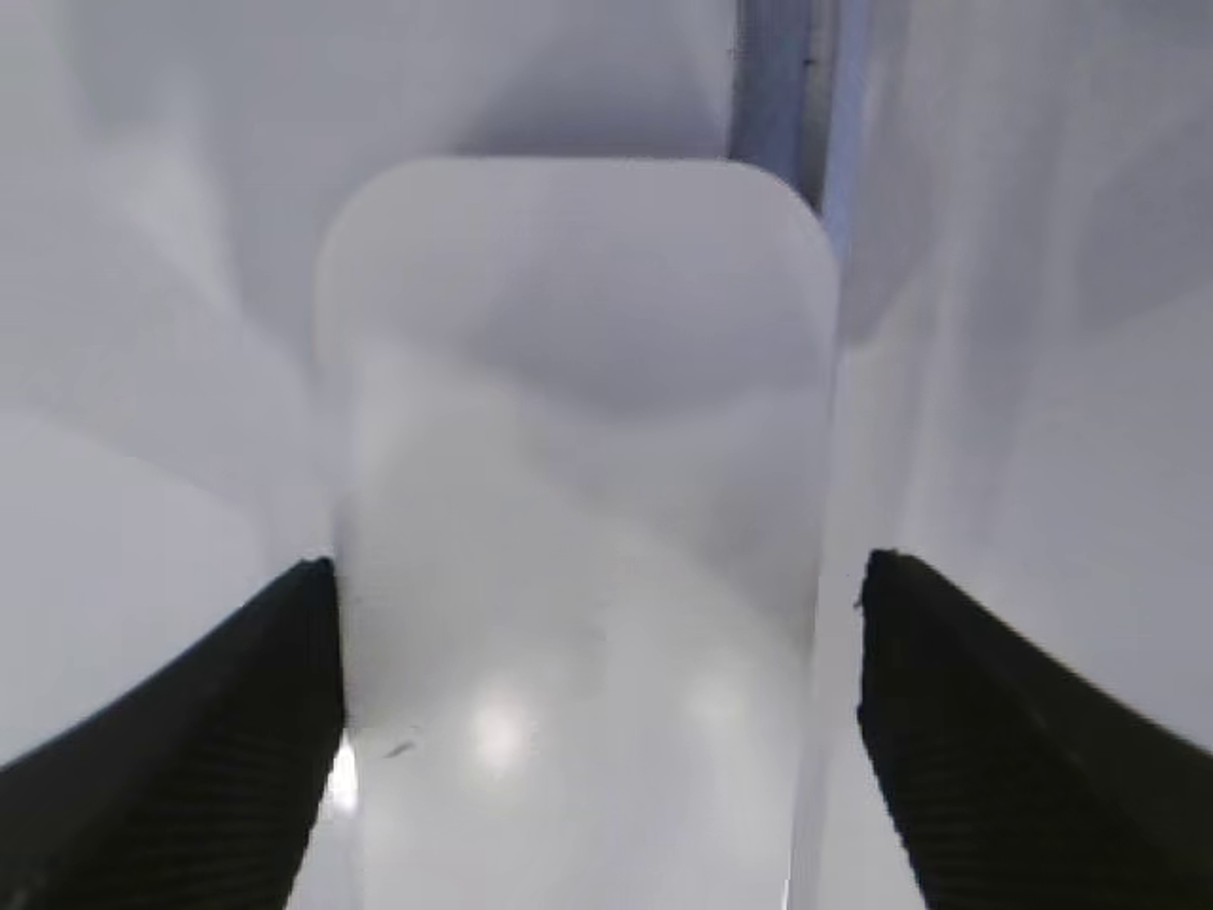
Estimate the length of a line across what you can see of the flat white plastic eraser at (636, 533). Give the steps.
True size ≈ 5.9 cm
Opposite edges: (340, 533), (819, 533)
Size in pixels = 819 - 340 = 479 px
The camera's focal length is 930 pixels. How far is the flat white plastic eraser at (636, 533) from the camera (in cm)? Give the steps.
Depth = focal length * true size / size in pixels = 930 * 5.9 / 479 = 11.5 cm
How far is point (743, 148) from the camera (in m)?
0.139
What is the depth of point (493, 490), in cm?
11.2
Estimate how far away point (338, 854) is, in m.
0.171
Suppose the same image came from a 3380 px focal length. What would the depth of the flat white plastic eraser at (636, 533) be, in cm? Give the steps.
Depth = focal length * true size / size in pixels = 3380 * 5.9 / 479 = 41.6 cm
